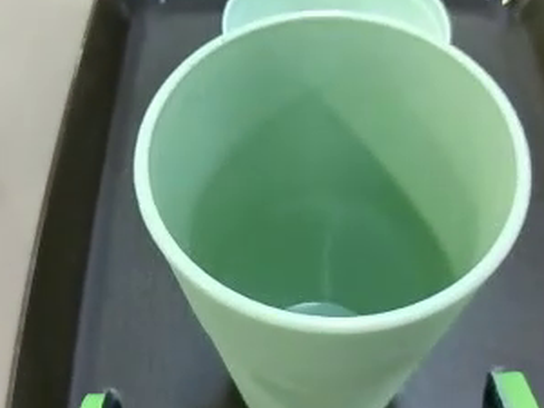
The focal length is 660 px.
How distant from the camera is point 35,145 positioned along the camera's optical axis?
13.87 inches

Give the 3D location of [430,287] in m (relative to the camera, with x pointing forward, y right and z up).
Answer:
(0.212, 0.052, -0.027)

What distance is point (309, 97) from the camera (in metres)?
0.184

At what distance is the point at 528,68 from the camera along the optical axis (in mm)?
373

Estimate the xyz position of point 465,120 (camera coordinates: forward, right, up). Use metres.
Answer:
(0.163, 0.049, 0.021)

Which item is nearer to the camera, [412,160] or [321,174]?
[412,160]

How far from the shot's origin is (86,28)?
0.367m

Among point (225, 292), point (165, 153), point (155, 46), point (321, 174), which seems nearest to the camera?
point (225, 292)

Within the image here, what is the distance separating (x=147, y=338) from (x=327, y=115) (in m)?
0.150

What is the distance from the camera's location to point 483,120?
156mm

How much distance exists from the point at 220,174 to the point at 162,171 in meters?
0.038

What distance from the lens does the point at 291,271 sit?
0.256 m

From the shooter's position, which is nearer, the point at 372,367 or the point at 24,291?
the point at 372,367

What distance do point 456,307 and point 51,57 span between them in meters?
0.337

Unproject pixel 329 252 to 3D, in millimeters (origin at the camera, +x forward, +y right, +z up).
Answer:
(249, 22, -19)

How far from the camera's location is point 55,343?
0.278 metres

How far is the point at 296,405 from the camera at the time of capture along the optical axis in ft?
0.597

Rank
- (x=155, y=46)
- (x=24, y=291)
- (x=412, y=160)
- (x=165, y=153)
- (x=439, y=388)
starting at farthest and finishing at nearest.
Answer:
(x=155, y=46) → (x=24, y=291) → (x=439, y=388) → (x=412, y=160) → (x=165, y=153)

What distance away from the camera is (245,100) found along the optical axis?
0.177 metres

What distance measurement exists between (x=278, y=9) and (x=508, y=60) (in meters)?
0.145

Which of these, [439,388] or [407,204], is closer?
[407,204]

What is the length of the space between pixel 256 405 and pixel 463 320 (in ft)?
0.379

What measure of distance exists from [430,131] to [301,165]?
0.153 feet
